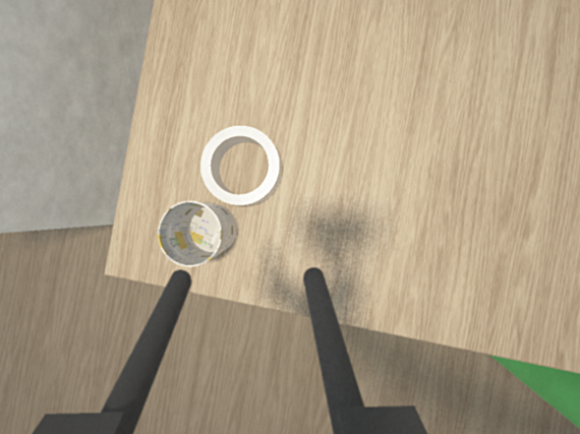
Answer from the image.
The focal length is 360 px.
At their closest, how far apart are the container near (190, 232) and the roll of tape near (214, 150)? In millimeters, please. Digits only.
9

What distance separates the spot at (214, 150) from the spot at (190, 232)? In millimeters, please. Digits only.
124

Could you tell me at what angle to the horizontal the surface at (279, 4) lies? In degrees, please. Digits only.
0

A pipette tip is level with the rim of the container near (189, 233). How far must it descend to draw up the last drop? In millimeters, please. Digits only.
97

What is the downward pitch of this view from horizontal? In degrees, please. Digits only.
86

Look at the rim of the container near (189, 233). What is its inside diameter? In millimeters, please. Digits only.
71

